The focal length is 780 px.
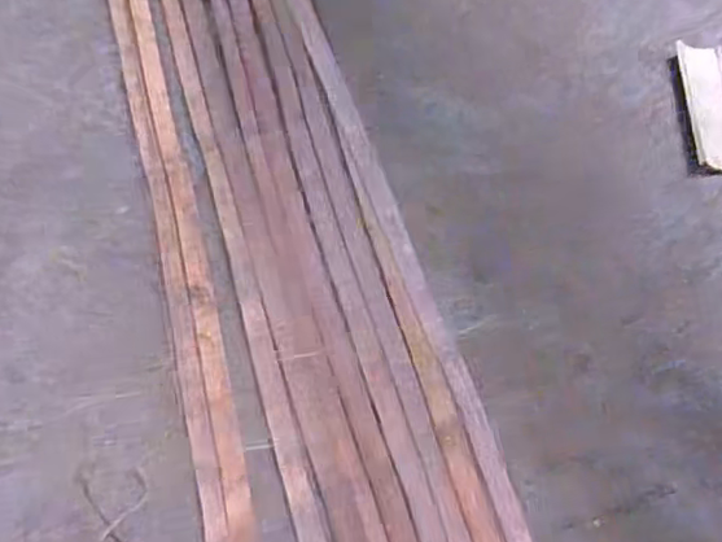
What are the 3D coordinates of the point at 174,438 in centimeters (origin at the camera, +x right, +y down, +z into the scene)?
(-15.2, 13.7, 67.9)

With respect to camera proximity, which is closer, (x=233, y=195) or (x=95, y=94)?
(x=233, y=195)

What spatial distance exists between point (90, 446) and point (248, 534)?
151 mm

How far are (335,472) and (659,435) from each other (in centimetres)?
26.3

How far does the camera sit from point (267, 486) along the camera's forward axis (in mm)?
651

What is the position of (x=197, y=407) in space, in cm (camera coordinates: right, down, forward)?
(-13.5, 11.4, 68.8)

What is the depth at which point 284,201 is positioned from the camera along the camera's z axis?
2.521ft

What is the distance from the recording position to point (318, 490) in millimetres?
642

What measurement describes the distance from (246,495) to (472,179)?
0.353 m

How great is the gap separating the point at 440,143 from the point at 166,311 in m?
0.308

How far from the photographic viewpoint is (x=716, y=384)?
62.1 cm

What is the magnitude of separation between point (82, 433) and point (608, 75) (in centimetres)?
60.1

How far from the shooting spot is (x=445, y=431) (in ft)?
2.123

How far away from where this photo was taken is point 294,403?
67.8cm

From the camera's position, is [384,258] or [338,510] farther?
[384,258]

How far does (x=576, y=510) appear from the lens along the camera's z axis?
1.983ft

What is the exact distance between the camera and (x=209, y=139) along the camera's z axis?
2.674 ft

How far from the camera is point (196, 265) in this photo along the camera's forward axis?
0.750 meters

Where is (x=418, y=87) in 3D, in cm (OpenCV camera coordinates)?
(6.2, -19.8, 82.5)

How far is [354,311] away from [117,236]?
244mm

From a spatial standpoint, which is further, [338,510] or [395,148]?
[395,148]

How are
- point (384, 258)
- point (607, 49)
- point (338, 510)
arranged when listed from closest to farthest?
point (338, 510)
point (384, 258)
point (607, 49)

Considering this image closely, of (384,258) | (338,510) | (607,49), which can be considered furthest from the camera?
(607,49)
